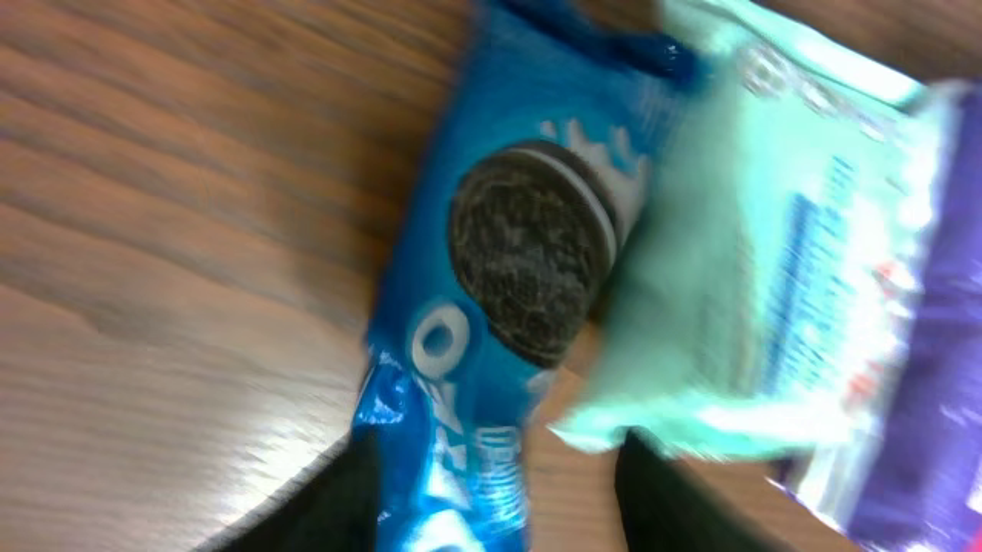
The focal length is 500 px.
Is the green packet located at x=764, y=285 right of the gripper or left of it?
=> right
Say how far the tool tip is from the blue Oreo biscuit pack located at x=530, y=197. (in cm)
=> 5.1
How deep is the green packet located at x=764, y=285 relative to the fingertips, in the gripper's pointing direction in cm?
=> 2.8
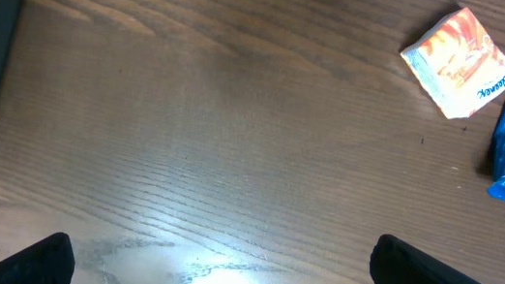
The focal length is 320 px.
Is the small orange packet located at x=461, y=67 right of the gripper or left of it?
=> right
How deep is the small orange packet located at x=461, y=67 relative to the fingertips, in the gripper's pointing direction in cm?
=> 18.0
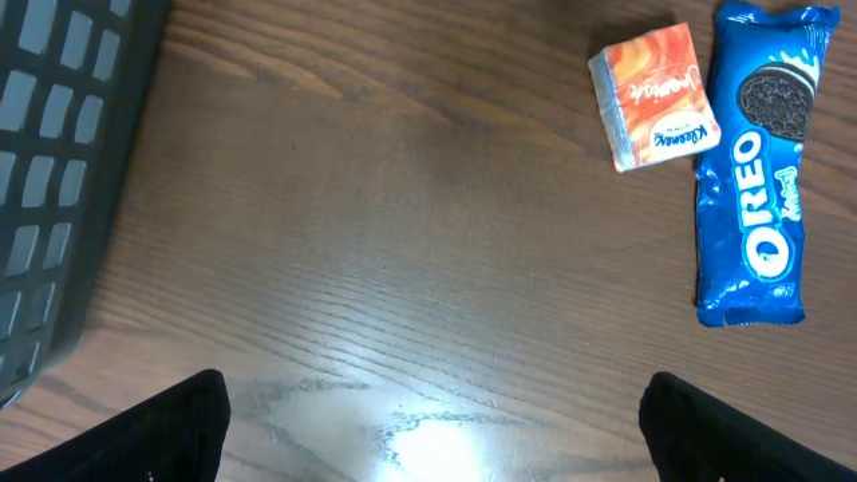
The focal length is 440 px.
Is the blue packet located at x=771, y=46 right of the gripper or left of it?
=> right
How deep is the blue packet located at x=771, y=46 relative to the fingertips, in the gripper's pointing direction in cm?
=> 19.8
